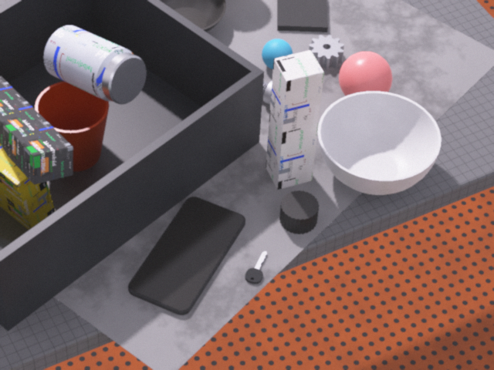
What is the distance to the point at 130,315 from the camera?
1.536 m

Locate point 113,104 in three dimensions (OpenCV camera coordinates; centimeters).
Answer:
(-16.6, -10.1, 174.5)

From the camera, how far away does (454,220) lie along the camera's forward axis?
266.3 cm

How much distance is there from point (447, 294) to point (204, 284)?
42.27 inches

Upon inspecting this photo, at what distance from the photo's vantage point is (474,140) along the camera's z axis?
1733 mm

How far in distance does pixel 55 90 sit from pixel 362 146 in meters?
0.377

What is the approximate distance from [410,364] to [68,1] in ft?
3.310

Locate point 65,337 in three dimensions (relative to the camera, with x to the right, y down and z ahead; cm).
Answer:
(-19.7, 16.5, 151.4)

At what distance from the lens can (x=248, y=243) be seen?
1.610m

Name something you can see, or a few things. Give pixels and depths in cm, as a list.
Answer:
- key (255, 271): 157.8 cm
- ball (275, 51): 177.2 cm

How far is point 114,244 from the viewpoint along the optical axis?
1.586m

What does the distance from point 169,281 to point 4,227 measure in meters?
0.207

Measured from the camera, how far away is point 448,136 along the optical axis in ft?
5.693

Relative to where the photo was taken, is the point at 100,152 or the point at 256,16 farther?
the point at 256,16

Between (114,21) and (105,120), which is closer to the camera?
(105,120)

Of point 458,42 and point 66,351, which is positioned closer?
point 66,351

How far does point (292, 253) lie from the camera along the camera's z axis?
1.603 m

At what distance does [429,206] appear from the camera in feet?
5.506
